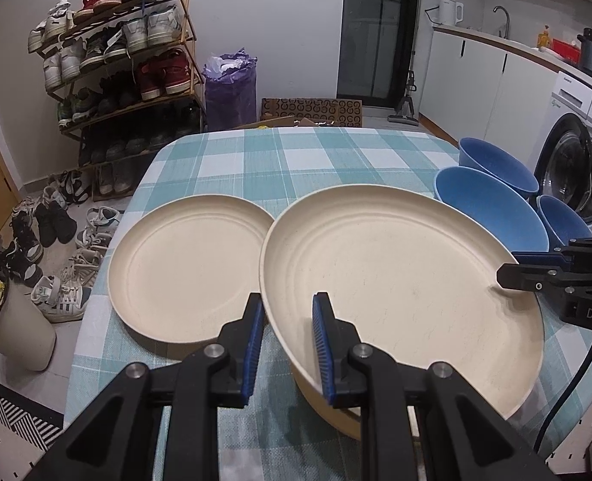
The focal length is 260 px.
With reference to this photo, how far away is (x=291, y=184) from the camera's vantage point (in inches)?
15.18

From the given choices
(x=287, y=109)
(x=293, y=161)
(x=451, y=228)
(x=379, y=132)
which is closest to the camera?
(x=451, y=228)

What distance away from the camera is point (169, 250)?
27.7 centimetres

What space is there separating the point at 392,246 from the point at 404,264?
0.056 feet

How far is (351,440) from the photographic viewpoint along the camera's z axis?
15.8cm

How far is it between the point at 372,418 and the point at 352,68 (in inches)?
80.84

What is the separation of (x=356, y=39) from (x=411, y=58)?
0.460m

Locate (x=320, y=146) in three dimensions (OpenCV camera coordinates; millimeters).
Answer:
(47, -180, 480)

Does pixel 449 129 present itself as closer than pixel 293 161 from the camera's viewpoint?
No

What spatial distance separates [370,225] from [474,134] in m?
1.667

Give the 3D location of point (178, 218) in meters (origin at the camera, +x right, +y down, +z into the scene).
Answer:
(-0.147, -0.027, 0.306)

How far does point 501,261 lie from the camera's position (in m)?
0.166

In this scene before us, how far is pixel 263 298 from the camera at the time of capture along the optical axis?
11.6cm

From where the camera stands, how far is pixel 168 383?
0.066 metres

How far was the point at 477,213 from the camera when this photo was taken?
11.97 inches

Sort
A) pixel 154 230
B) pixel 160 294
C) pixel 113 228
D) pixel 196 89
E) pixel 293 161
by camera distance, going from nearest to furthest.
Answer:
pixel 160 294 → pixel 154 230 → pixel 293 161 → pixel 113 228 → pixel 196 89

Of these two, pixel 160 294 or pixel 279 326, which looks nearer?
pixel 279 326

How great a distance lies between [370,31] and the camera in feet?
4.515

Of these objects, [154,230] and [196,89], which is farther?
[196,89]

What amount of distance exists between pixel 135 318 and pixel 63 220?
111.9 centimetres

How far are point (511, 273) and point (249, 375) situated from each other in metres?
0.186

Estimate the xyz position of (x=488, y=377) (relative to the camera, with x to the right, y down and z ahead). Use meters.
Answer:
(0.116, 0.083, 0.111)

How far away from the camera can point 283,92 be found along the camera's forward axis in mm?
1088
